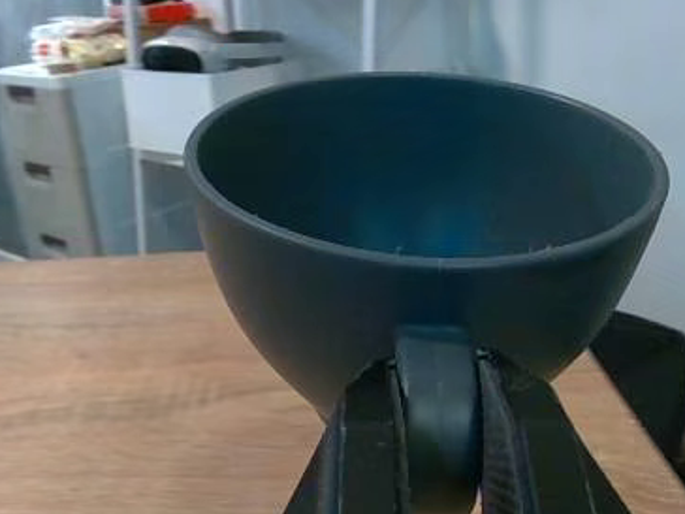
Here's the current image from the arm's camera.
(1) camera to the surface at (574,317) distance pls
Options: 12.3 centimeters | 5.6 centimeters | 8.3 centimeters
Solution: 12.3 centimeters
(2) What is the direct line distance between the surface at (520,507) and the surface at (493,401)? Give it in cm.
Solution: 1.8 centimeters.
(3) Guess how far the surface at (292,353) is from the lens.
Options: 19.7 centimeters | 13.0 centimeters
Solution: 13.0 centimeters
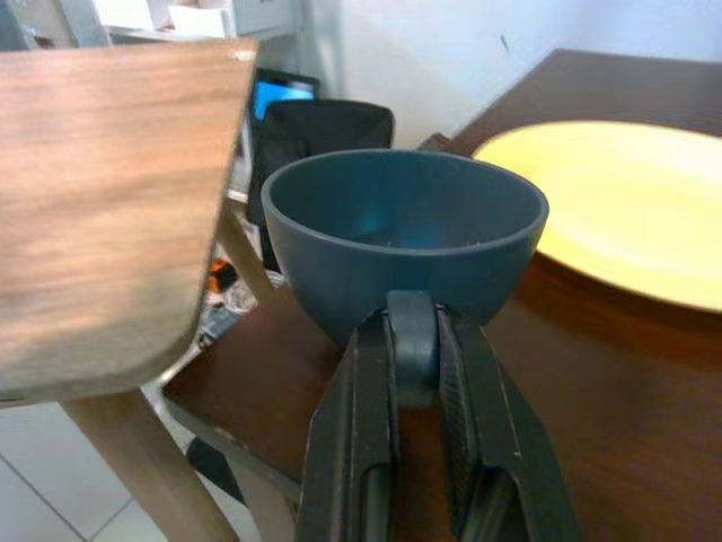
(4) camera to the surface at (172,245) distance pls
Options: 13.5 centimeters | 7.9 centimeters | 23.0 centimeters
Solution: 23.0 centimeters
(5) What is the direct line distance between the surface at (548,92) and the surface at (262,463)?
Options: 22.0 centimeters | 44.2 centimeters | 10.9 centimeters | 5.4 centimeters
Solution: 44.2 centimeters
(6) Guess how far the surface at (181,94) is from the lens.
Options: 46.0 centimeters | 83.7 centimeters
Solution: 46.0 centimeters
